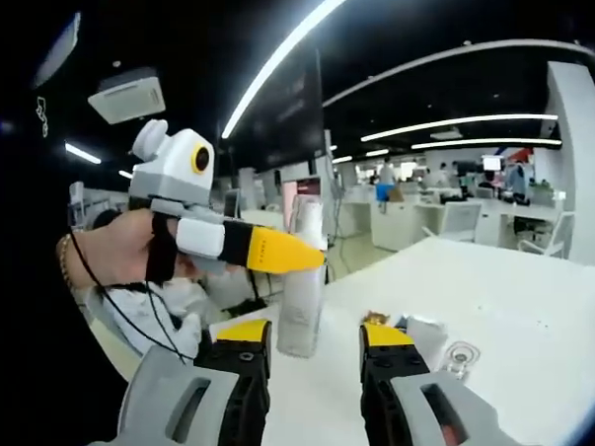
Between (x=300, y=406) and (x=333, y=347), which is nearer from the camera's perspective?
(x=300, y=406)

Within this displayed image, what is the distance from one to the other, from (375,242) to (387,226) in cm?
39.6

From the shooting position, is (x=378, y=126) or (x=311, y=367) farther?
(x=378, y=126)

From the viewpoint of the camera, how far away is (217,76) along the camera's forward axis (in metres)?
2.162

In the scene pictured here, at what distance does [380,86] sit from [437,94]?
1190 millimetres

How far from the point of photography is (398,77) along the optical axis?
2493 millimetres

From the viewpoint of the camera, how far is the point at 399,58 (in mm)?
1978

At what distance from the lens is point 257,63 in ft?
6.747

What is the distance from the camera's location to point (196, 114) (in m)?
3.060

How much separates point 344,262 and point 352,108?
10.664ft

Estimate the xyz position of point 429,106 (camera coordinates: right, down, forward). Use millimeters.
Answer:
(2732, -2534, 3254)

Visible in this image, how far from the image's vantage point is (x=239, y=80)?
7.777 ft

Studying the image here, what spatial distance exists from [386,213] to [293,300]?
299.9 centimetres

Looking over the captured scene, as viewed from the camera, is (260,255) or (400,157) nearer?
(260,255)

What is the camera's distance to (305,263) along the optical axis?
13.4 centimetres

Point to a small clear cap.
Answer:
(459, 359)

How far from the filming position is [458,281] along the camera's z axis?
525mm

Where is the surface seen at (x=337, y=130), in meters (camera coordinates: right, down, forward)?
(1.072, -2.552, 5.271)
